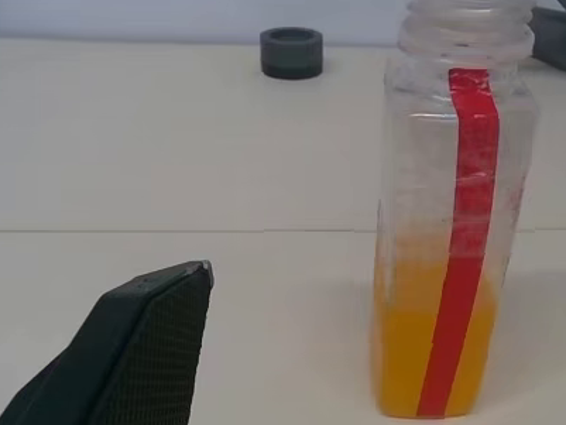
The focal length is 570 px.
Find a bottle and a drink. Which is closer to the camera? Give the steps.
Bottle: pixel (453, 202), depth ≈ 16.0 cm
Drink: pixel (439, 343), depth ≈ 18.8 cm
Depths: 16.0 < 18.8
Answer: bottle
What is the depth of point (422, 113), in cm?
14.7
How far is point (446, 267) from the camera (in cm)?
17.2
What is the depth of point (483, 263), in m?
0.172
